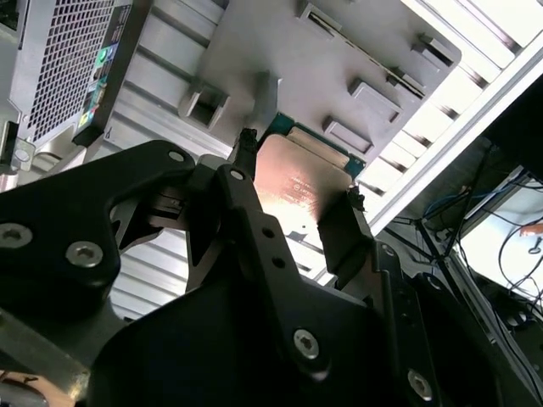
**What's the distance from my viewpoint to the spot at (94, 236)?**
6.8 centimeters

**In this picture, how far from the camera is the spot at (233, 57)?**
33.1 centimeters

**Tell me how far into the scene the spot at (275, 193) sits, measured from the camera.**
14.7 centimeters

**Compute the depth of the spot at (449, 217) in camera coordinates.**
144.5 centimeters

